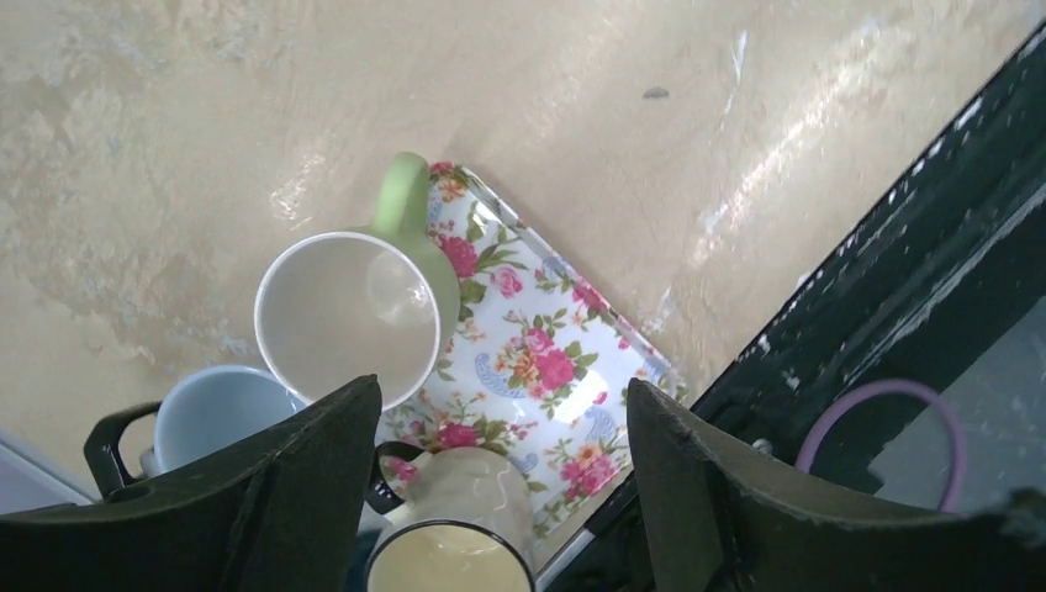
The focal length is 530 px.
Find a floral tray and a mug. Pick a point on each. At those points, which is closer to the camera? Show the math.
Floral tray: pixel (521, 397), depth ≈ 33.5 cm
Mug: pixel (358, 302), depth ≈ 30.1 cm
Comparison: 30.1 < 33.5
Closer to the camera: mug
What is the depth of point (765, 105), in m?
0.297
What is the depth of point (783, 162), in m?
0.303
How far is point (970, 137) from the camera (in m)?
0.295
